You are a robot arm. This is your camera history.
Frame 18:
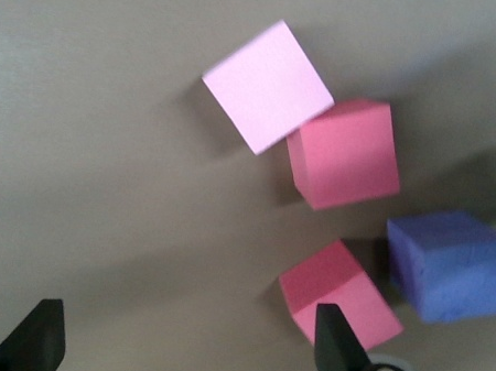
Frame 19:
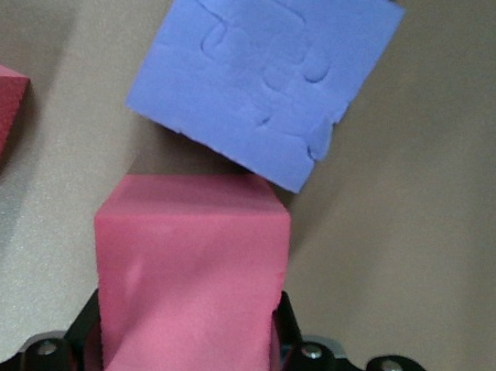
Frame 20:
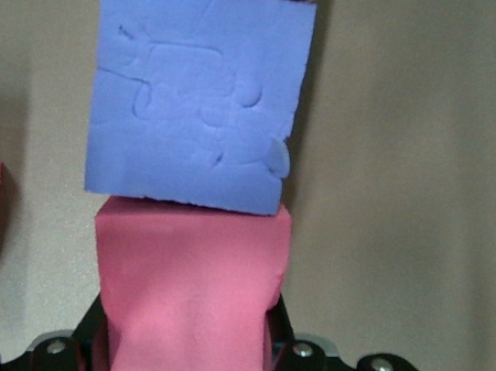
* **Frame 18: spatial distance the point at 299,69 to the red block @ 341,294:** 16.1 cm
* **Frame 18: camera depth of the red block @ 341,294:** 31.3 cm
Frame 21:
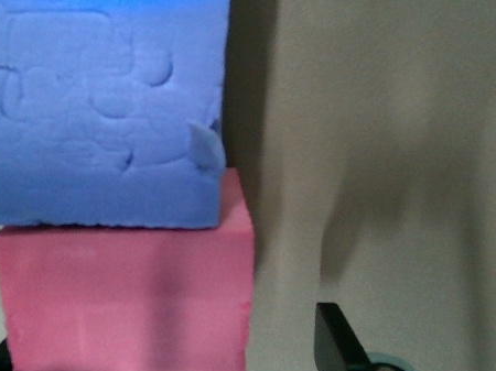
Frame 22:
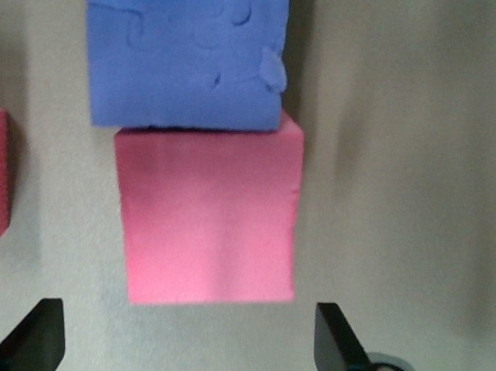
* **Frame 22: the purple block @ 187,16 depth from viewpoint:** 11.8 cm
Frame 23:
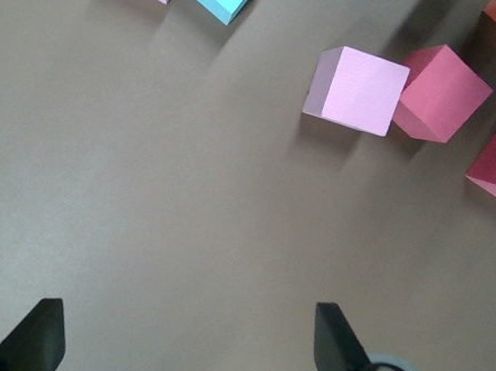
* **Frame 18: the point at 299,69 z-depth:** 26.0 cm
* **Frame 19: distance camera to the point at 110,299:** 13.0 cm
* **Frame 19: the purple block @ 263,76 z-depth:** 12.0 cm
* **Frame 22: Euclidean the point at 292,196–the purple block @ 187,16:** 6.3 cm
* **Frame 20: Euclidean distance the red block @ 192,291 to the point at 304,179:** 8.0 cm
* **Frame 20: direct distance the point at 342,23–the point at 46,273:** 16.8 cm
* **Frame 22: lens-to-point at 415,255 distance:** 21.4 cm
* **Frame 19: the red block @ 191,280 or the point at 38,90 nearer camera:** The red block @ 191,280
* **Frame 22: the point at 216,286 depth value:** 14.8 cm
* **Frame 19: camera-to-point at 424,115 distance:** 19.0 cm
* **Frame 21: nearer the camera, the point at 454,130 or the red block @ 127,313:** The red block @ 127,313
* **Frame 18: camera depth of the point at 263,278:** 36.8 cm
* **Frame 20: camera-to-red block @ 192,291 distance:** 12.9 cm
